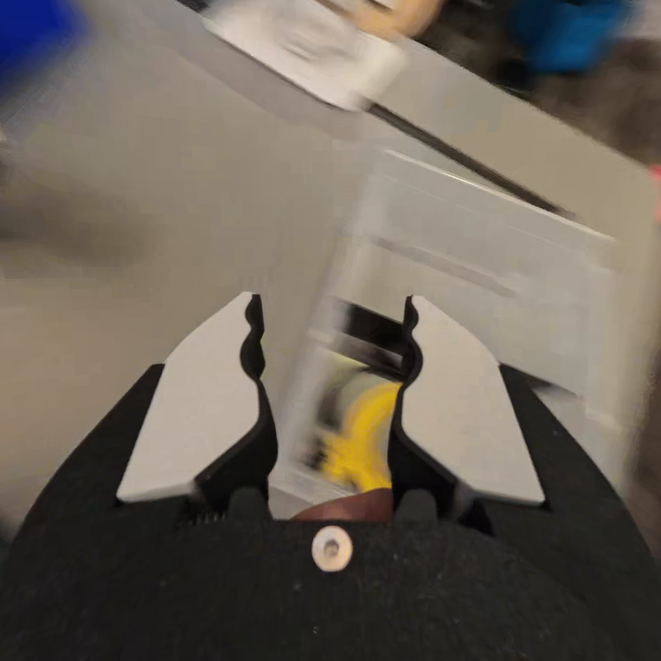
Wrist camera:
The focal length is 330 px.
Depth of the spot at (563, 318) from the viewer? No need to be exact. about 31 cm
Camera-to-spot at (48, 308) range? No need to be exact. about 31 cm
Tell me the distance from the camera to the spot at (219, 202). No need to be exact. about 37 cm
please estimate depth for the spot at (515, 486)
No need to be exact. about 6 cm
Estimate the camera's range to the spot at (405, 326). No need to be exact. about 12 cm
